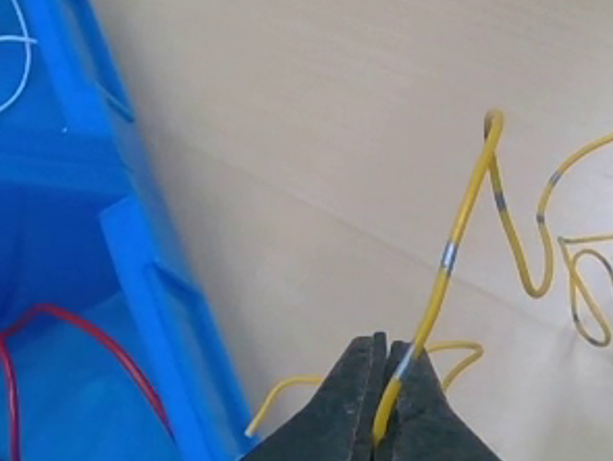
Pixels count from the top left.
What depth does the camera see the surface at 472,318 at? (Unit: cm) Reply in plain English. Relative to the camera, the surface at 472,318 sits at a depth of 29.1cm.
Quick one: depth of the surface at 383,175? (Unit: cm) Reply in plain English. The estimated depth of the surface at 383,175 from the camera is 32.3cm.
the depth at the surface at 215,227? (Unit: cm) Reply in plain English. The camera sees the surface at 215,227 at a depth of 33.9cm.
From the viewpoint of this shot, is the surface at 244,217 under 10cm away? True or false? false
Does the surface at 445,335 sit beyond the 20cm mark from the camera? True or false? true
